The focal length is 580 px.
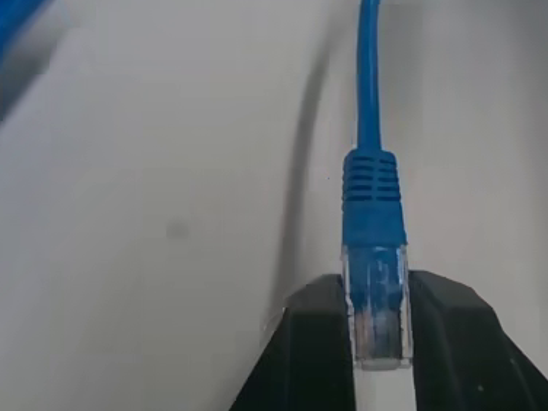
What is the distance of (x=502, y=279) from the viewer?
156 mm

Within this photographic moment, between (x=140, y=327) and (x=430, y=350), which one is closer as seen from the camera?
(x=430, y=350)

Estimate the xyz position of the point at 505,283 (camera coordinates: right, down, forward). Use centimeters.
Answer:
(6.5, 2.2, 15.5)

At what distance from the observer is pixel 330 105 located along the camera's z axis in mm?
188

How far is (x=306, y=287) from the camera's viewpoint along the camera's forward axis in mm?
91

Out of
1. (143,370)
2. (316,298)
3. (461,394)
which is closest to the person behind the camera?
(461,394)

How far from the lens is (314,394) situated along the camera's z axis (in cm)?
6.7

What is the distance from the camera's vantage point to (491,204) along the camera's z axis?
17.1 cm

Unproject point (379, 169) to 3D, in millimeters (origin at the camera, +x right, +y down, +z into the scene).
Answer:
(20, -7, 105)

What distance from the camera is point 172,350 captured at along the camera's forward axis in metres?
0.135

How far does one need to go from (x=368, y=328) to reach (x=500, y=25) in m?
0.179

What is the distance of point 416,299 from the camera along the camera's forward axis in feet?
0.284

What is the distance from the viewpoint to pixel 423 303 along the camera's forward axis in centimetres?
8.3

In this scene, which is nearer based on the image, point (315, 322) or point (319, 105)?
point (315, 322)

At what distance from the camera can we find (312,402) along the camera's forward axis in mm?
66

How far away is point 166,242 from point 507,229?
0.099 metres

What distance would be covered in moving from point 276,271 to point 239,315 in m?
0.016

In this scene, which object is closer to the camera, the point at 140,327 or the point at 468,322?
the point at 468,322

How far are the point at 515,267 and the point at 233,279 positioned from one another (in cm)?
8.0

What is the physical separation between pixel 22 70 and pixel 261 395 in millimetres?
150

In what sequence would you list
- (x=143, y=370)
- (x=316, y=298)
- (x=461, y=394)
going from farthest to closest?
(x=143, y=370)
(x=316, y=298)
(x=461, y=394)

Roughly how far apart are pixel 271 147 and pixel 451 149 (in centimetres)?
5.8

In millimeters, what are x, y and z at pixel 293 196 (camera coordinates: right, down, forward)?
(6, -3, 166)
